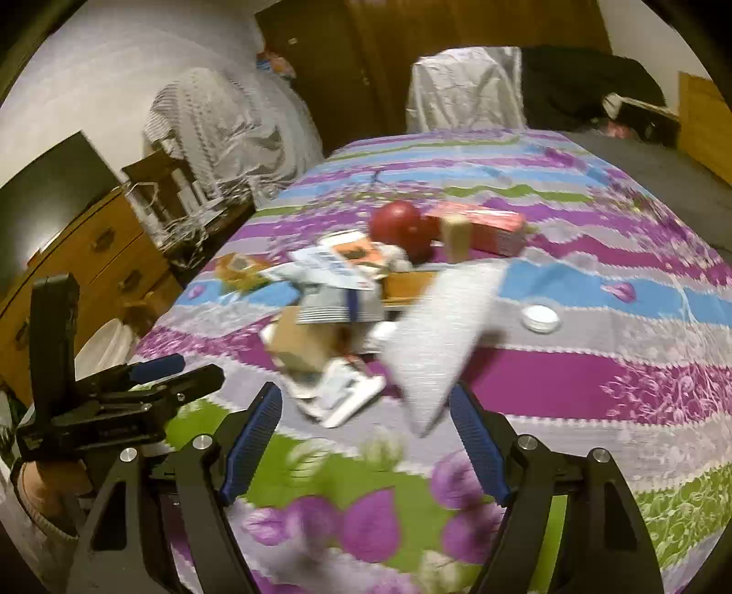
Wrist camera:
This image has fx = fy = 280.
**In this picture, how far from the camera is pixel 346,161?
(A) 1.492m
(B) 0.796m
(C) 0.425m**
B

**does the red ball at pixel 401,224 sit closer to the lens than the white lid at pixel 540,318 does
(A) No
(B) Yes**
A

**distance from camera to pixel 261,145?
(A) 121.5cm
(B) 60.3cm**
A

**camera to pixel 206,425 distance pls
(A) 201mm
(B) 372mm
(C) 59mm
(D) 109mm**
A

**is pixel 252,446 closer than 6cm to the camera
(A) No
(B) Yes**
A

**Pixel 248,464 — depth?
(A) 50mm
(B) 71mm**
B

